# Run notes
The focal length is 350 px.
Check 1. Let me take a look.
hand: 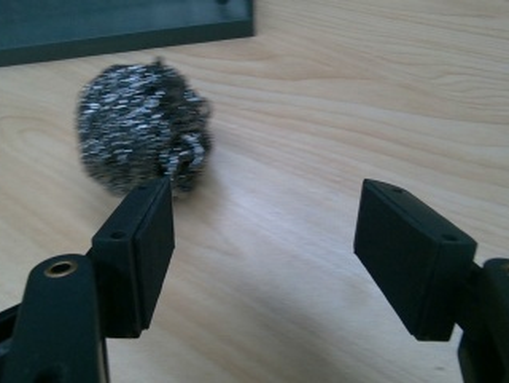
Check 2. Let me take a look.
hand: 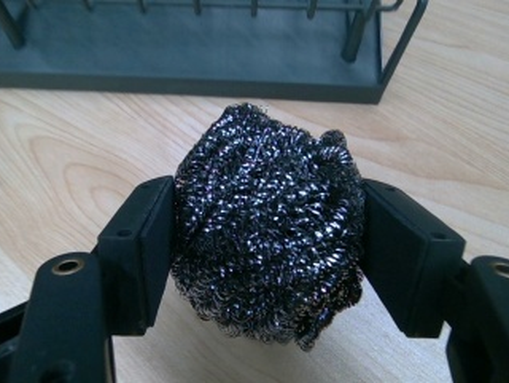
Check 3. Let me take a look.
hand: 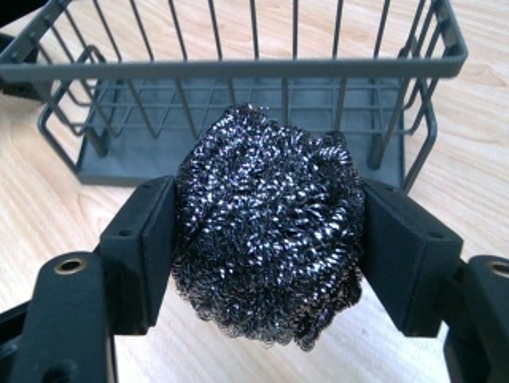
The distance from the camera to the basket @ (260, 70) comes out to 6.1 inches.
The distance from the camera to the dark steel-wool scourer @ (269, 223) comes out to 3.2 inches.
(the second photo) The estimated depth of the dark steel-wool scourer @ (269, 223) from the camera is 3.2 inches.
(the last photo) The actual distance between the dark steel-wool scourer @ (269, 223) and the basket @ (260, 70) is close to 3.8 inches.
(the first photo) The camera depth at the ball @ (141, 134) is 5.2 inches.
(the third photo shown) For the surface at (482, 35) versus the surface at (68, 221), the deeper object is the surface at (482, 35).
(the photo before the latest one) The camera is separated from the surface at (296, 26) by 7.8 inches.
